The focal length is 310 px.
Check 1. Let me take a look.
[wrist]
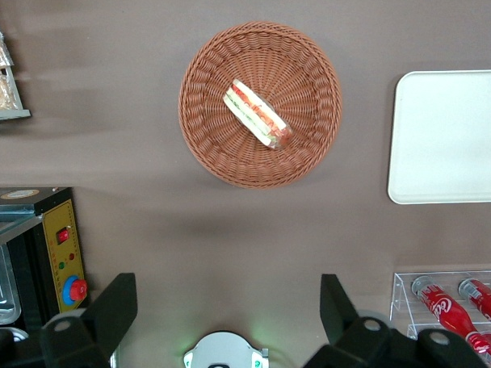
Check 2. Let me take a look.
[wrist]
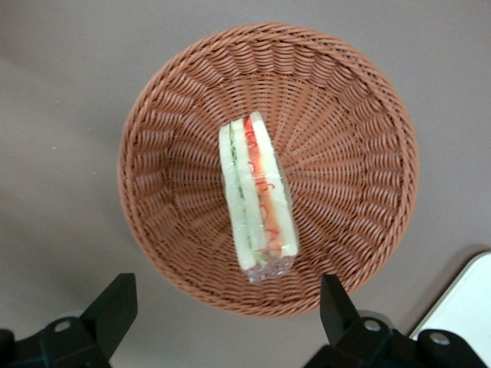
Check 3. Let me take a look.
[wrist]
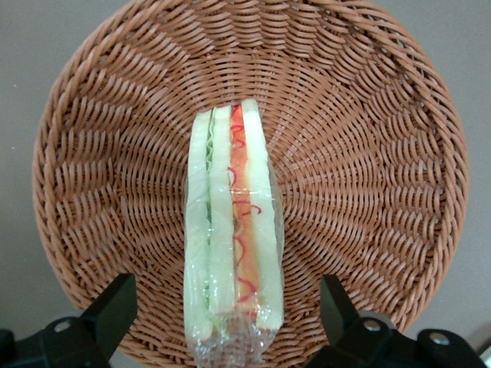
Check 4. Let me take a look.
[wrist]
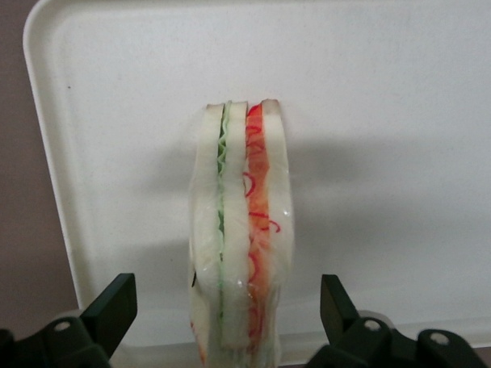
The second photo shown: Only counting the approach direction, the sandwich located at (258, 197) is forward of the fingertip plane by 10.4 centimetres.
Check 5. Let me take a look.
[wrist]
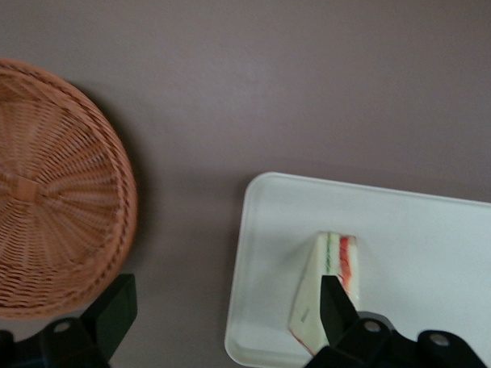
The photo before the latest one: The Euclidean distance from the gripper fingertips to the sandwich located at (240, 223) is 4.1 centimetres.
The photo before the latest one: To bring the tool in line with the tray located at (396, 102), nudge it right.
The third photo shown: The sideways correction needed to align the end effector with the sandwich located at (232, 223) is 0.1 centimetres to the right.
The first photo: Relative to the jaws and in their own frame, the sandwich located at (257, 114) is 1.9 centimetres to the right, 9.8 centimetres up and 38.0 centimetres forward.
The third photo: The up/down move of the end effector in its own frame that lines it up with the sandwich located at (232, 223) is 2.7 centimetres up.
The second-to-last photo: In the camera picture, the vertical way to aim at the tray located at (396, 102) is up.
